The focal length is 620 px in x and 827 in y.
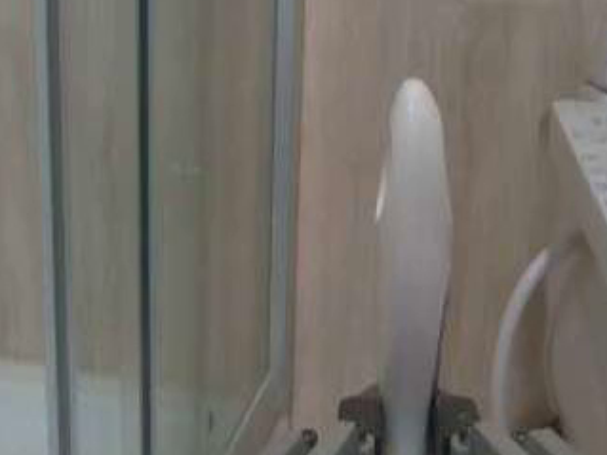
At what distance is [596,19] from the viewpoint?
0.778m

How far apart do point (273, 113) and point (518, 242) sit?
0.373 meters

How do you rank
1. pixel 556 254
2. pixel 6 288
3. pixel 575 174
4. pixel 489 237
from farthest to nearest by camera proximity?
pixel 6 288 > pixel 489 237 > pixel 556 254 > pixel 575 174

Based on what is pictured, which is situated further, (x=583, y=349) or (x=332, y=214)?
(x=332, y=214)

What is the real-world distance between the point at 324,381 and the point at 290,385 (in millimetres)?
52

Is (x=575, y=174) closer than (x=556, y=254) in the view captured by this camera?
Yes

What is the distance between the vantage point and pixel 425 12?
836 millimetres

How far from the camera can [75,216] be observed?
462 millimetres

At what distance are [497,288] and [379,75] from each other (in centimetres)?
28.1

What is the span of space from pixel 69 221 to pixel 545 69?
0.620 metres

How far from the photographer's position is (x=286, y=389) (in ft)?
3.025

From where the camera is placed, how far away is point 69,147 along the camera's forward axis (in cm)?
44.1

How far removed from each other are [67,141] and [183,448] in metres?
0.285

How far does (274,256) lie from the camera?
3.003 feet

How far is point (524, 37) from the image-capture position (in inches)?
31.62

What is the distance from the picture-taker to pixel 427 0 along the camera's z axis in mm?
834

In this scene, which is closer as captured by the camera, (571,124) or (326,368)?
(571,124)

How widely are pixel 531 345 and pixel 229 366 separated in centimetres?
38.6

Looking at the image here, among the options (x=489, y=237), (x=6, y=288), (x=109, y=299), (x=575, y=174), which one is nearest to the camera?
(x=575, y=174)

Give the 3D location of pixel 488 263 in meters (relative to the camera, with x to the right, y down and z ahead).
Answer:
(0.261, 0.038, 0.847)

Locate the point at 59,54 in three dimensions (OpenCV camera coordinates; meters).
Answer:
(-0.153, -0.083, 0.414)

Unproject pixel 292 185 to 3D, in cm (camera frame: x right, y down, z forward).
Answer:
(-1.5, -4.6, 91.2)

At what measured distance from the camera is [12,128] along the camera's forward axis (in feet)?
3.178
